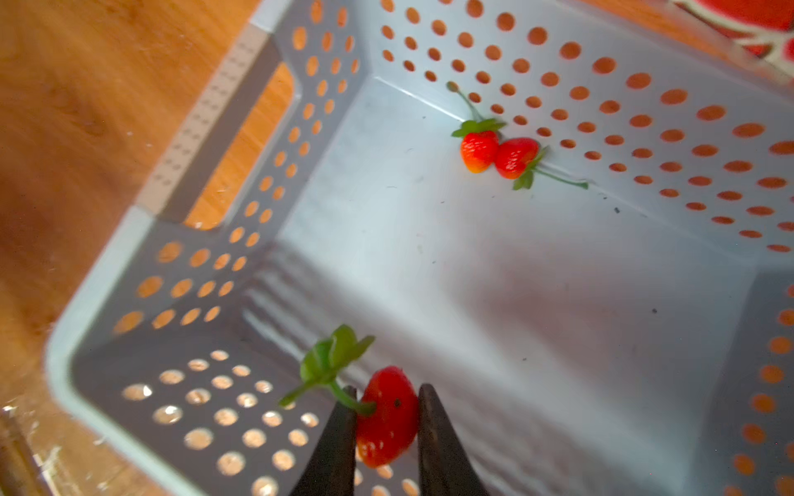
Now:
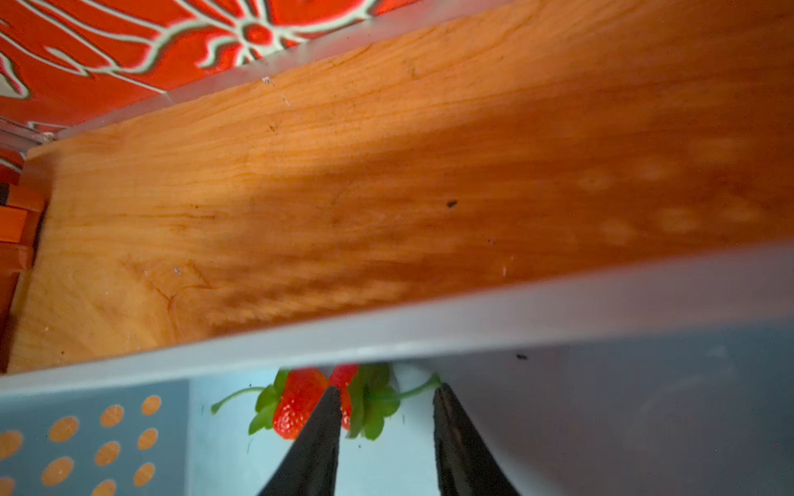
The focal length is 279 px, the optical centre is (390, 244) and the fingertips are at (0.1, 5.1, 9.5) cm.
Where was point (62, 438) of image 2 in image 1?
[298, 47]
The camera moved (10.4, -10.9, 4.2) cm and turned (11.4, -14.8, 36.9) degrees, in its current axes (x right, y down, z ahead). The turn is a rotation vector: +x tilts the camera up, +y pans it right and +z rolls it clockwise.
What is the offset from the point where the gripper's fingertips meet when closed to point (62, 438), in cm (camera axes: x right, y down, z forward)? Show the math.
Match in image 1: (298, 47)
Lens distortion: small
Corrected for the turn = (298, 47) rotated by (-11.4, 14.8, -36.9) degrees = (307, 186)
Shift in y = 186 - 438 = -252 px
Pixels from centre = 186 - 244 = -58 px
Depth = (focal length * move down - pixels from centre * move ahead) / shift = (279 * (-10.9) - (-58) * 4.2) / (-252) = (-3041.1 - (-243.6)) / (-252) = -2797.5 / (-252) = 11.1 cm
Right of the camera ~ -13.1 cm
Down from the camera ~ 7.3 cm
Offset = (right, down, depth) - fingertips = (-13.1, 7.3, 11.1) - (0.1, 5.1, 9.5) = (-13.2, 2.2, 1.6) cm
Would closing now pinch that exact spot? no
